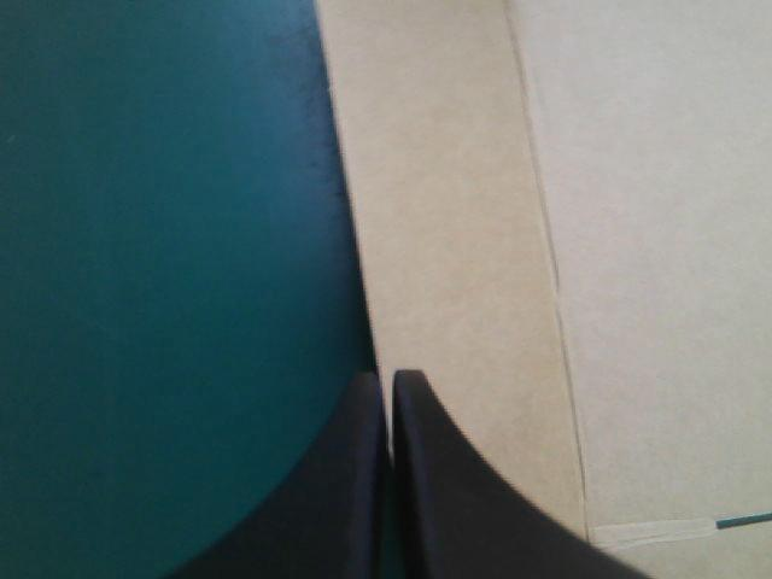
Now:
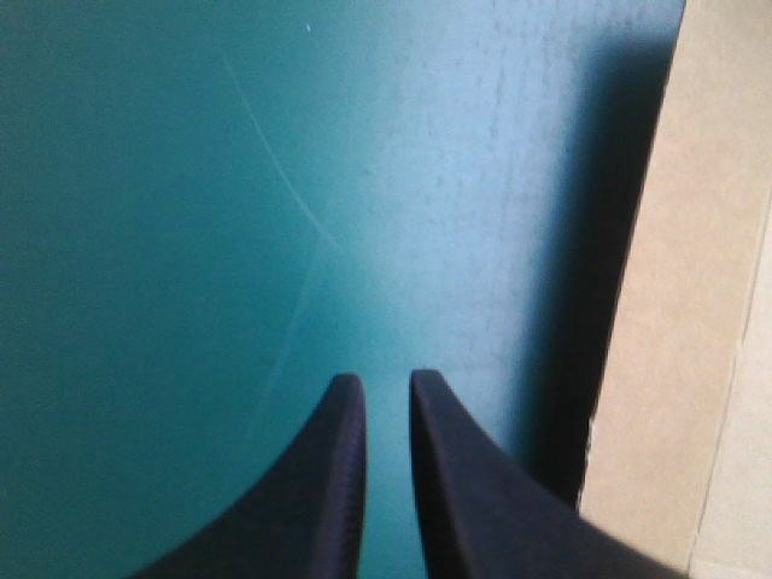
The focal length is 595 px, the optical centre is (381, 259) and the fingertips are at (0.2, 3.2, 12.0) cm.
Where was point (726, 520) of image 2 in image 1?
[610, 477]
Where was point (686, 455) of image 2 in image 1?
[533, 431]
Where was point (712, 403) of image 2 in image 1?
[545, 366]
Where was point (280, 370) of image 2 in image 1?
[114, 480]
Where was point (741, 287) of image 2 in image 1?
[533, 238]
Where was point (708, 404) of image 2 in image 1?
[540, 369]
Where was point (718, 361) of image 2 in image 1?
[534, 322]
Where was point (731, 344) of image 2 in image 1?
[545, 299]
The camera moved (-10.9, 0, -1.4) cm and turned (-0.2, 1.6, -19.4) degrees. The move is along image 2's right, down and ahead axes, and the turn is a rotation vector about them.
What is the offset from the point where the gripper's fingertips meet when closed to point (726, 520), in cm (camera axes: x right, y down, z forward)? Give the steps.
Match in image 1: (610, 477)
Lens distortion: small
With the camera's turn undone = (610, 477) rotated by (0.2, -1.6, 19.4) degrees = (507, 533)
Parallax in x = 507 - 726 = -219 px
Pixels from centre = 507 - 381 = 126 px
Depth = (focal length * move right - pixels from centre * move ahead) / parallax = (595 * (-10.9) - 126 * (-1.4)) / (-219) = (-6485.5 - (-176.4)) / (-219) = -6309.1 / (-219) = 28.8 cm
Right of the camera: about 16.5 cm
Down from the camera: about 12.5 cm
Offset = (right, down, depth) - fingertips = (16.5, 12.5, 28.8) - (0.2, 3.2, 12.0) = (16.3, 9.3, 16.8) cm
Is that point where the fingertips would close? no
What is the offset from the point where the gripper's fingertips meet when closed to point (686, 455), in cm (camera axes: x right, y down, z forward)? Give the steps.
Match in image 1: (533, 431)
Lens distortion: small
With the camera's turn undone = (533, 431) rotated by (0.2, -1.6, 19.4) degrees = (451, 466)
Parallax in x = 451 - 686 = -235 px
Pixels from centre = 451 - 381 = 70 px
Depth = (focal length * move right - pixels from centre * move ahead) / parallax = (595 * (-10.9) - 70 * (-1.4)) / (-235) = (-6485.5 - (-98)) / (-235) = -6387.5 / (-235) = 27.2 cm
Right of the camera: about 13.8 cm
Down from the camera: about 8.8 cm
Offset = (right, down, depth) - fingertips = (13.8, 8.8, 27.2) - (0.2, 3.2, 12.0) = (13.6, 5.6, 15.2) cm
Is that point where the fingertips would close? no
